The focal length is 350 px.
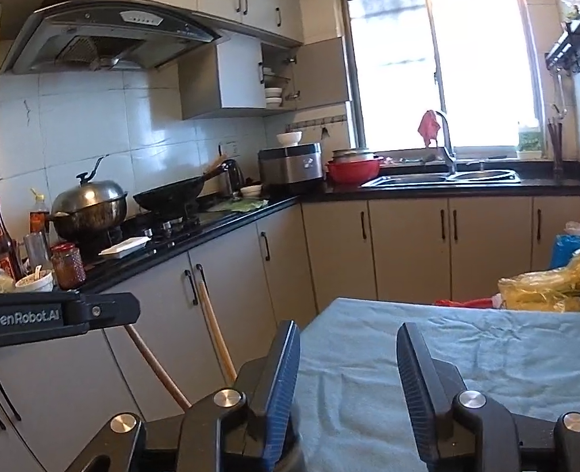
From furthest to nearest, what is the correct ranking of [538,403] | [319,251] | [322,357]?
[319,251] → [322,357] → [538,403]

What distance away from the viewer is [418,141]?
2.011 meters

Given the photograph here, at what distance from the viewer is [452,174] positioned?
161.5 cm

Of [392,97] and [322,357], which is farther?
[392,97]

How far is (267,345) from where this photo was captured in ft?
5.083

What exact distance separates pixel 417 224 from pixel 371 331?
1043mm

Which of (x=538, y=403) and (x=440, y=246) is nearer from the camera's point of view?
(x=538, y=403)

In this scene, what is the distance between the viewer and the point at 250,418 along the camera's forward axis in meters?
0.075

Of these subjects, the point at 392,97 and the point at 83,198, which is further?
the point at 392,97

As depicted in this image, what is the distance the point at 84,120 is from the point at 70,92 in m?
0.145

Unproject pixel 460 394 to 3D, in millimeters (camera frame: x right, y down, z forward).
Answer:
(38, 37, 69)

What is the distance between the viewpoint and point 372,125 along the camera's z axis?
213.4 cm

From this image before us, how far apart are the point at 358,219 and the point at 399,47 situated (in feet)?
3.880

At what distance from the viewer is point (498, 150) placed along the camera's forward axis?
67.21 inches

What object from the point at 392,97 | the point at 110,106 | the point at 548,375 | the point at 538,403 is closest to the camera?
the point at 538,403

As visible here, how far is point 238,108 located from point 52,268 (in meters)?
1.252

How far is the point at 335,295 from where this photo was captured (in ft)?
6.016

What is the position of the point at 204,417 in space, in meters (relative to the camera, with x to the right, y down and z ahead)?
(-0.021, 0.041, 0.073)

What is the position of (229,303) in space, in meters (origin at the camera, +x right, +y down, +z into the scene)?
(-0.239, 0.258, 1.338)

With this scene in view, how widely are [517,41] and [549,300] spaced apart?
162.2 centimetres

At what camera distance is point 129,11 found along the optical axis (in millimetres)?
944

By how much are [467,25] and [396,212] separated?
1251 mm

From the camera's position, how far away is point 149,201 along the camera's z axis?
136.5 centimetres
